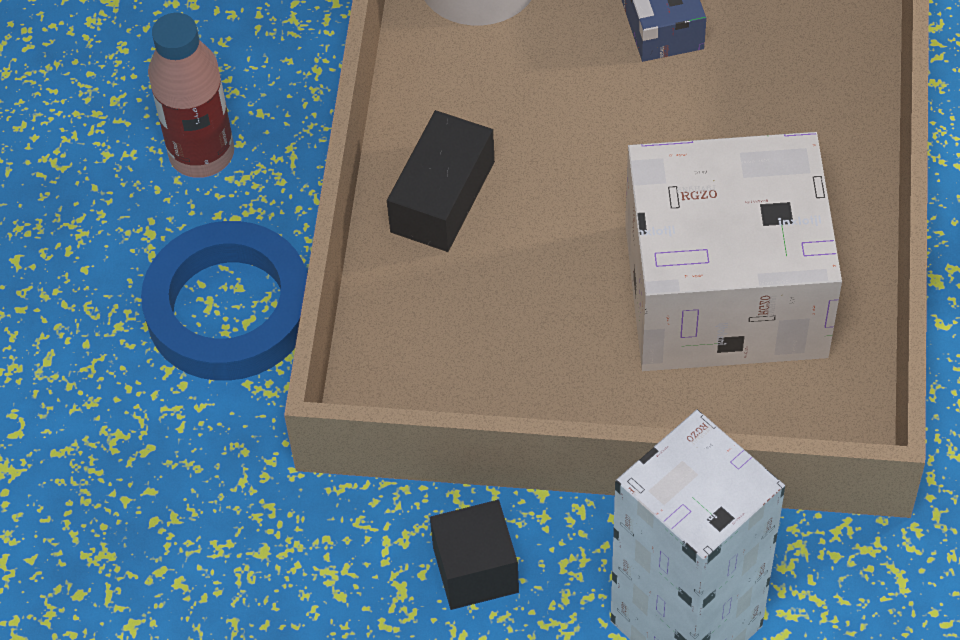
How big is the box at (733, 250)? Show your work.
True size ≈ 15.0 cm
Endpoints: (725, 138), (741, 363)
Size in the image = √((741 − 725)² + (363 − 138)²) = 226 px
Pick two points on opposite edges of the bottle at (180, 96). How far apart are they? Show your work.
True size ≈ 4.6 cm
Endpoints: (155, 102), (222, 87)
Size in the image = √((222 − 155)² + (102 − 87)²) = 69 px
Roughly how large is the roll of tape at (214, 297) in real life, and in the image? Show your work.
True size ≈ 11.1 cm
Endpoints: (142, 286), (300, 312)
Size in the image = √((300 − 142)² + (312 − 286)²) = 160 px
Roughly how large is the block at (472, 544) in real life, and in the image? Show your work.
True size ≈ 6.1 cm
Endpoints: (463, 508), (486, 600)
Size in the image = √((486 − 463)² + (600 − 508)²) = 95 px
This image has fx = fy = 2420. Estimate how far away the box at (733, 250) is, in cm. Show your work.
Depth = focal length × true size ÷ size in the image = 2420 × 15.0 ÷ 226 = 160.6 cm
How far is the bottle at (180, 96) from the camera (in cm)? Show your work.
Depth = focal length × true size ÷ size in the image = 2420 × 4.6 ÷ 69 = 161.3 cm
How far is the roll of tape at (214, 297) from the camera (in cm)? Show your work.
Depth = focal length × true size ÷ size in the image = 2420 × 11.1 ÷ 160 = 167.9 cm
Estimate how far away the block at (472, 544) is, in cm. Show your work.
Depth = focal length × true size ÷ size in the image = 2420 × 6.1 ÷ 95 = 155.4 cm
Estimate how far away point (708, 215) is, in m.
1.564
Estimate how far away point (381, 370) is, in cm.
162.4
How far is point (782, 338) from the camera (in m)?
1.591
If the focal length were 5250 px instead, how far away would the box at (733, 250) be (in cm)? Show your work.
Depth = focal length × true size ÷ size in the image = 5250 × 15.0 ÷ 226 = 348.5 cm
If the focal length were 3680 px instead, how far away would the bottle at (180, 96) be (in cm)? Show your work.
Depth = focal length × true size ÷ size in the image = 3680 × 4.6 ÷ 69 = 245.3 cm
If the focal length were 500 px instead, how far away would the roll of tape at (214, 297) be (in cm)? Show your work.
Depth = focal length × true size ÷ size in the image = 500 × 11.1 ÷ 160 = 34.7 cm
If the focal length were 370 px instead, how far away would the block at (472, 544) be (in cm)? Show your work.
Depth = focal length × true size ÷ size in the image = 370 × 6.1 ÷ 95 = 23.8 cm
